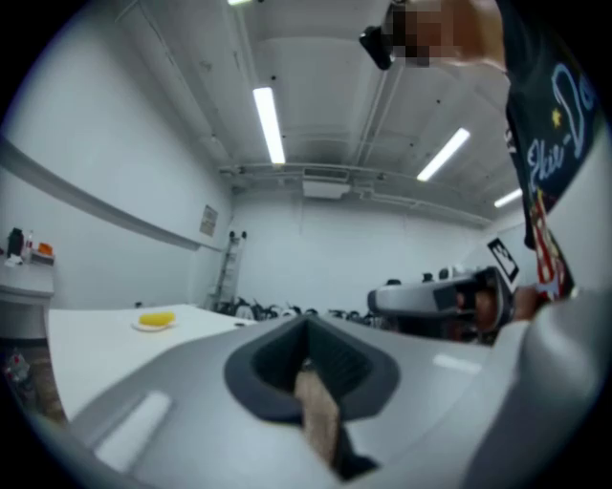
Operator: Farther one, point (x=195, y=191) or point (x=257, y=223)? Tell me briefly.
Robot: Point (x=257, y=223).
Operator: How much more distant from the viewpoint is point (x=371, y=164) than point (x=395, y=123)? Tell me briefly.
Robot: Something like 1.11 metres.
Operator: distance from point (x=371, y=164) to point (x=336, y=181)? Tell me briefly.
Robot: 1.11 metres or so.
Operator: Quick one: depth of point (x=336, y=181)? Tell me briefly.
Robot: Its depth is about 2.72 metres.
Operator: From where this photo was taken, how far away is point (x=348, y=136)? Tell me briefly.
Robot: That's 2.16 metres.
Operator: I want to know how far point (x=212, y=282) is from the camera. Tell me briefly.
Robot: 2.80 metres from the camera.
